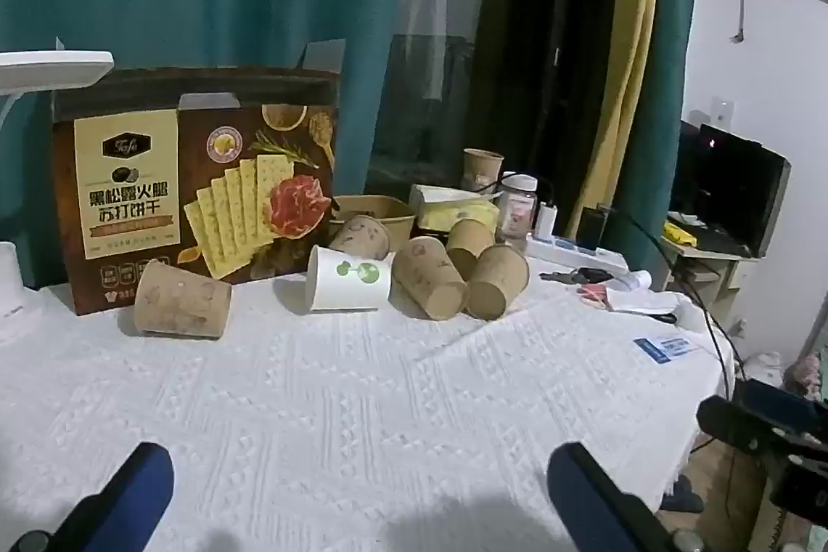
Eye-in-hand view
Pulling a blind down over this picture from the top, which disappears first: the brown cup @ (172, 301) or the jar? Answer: the jar
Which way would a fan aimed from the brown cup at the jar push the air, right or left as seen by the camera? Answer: right
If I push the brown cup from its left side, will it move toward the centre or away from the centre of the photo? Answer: toward the centre
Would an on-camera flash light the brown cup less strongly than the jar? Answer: no
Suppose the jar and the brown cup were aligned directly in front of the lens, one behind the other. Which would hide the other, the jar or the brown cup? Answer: the brown cup
